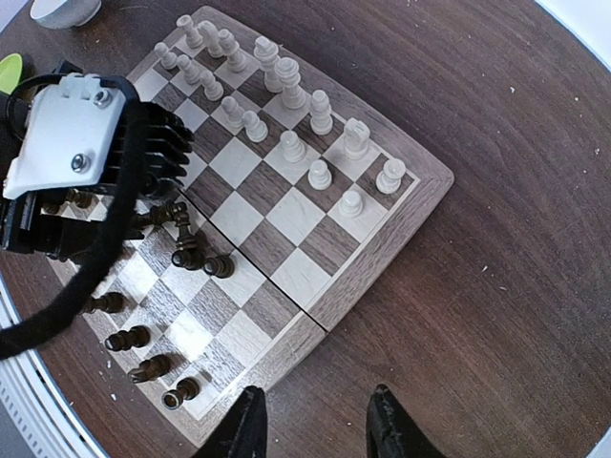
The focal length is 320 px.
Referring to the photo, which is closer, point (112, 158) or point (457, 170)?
point (112, 158)

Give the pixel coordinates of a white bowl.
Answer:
(65, 10)

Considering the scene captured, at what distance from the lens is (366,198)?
0.219m

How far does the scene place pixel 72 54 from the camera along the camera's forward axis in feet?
1.002

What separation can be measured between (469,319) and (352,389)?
0.105 m

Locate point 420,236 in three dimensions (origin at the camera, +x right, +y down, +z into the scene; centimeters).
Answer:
(8.3, 0.8, 23.7)

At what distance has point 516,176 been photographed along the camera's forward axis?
0.776ft

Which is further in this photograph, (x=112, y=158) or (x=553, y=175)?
(x=553, y=175)

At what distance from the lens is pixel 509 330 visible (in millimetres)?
219

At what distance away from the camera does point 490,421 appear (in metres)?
0.208

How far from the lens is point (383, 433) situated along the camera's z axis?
0.235 feet

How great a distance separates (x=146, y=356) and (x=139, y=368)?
0.030 meters

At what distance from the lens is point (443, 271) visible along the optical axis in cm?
23.1

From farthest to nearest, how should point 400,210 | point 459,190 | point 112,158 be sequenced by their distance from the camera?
point 459,190, point 400,210, point 112,158

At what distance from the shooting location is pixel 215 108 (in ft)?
0.787

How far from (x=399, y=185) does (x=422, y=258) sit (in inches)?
2.34

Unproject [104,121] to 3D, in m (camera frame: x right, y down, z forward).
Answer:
(-0.072, -0.037, 0.094)

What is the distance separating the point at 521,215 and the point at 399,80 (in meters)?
0.156
